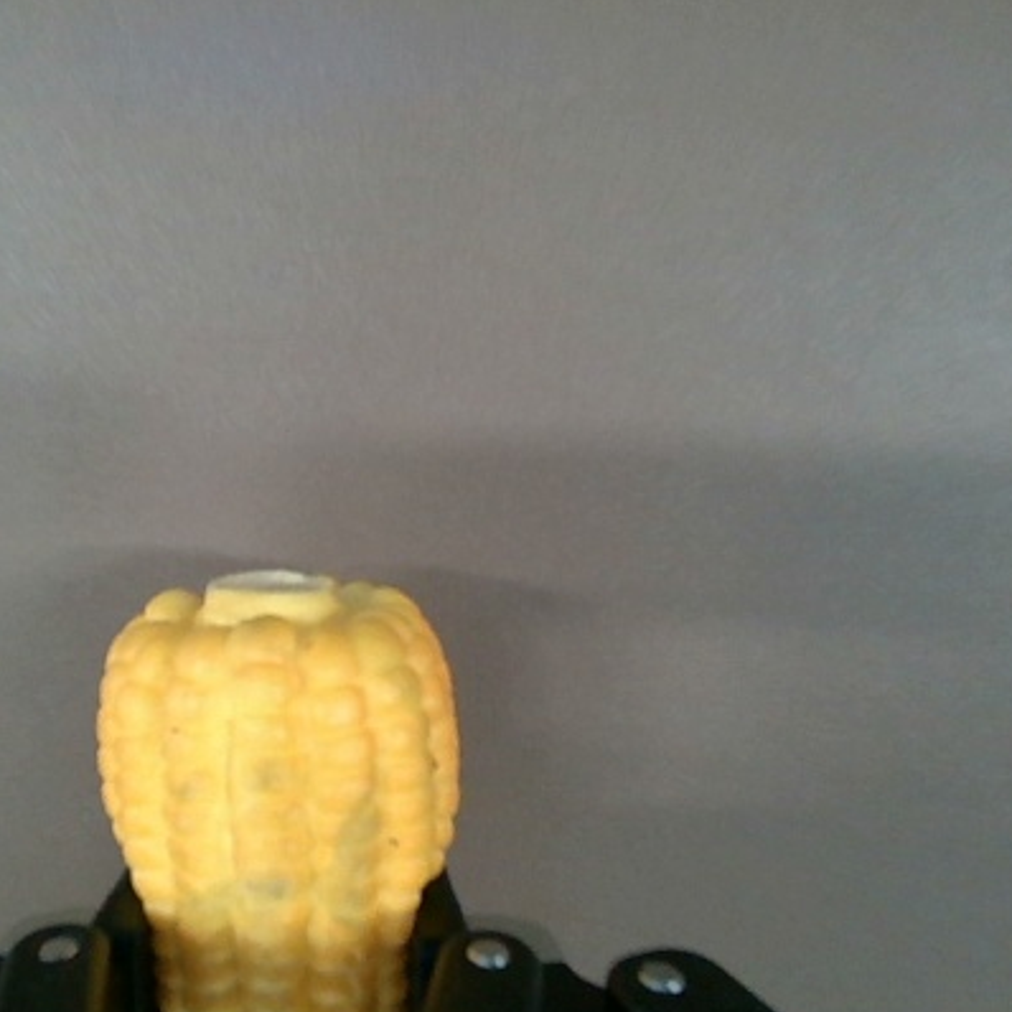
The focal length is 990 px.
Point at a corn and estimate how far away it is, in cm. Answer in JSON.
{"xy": [275, 710], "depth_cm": 11.7}
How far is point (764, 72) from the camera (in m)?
0.157
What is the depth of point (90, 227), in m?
0.165
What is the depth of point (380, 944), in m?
0.124
